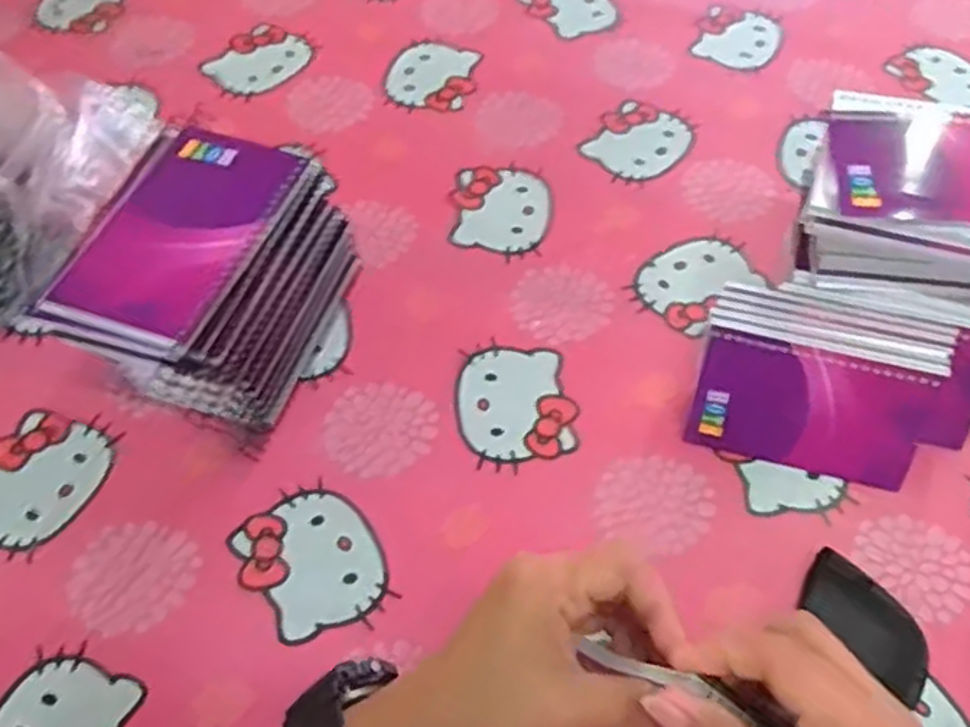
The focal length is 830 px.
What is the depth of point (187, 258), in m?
0.43
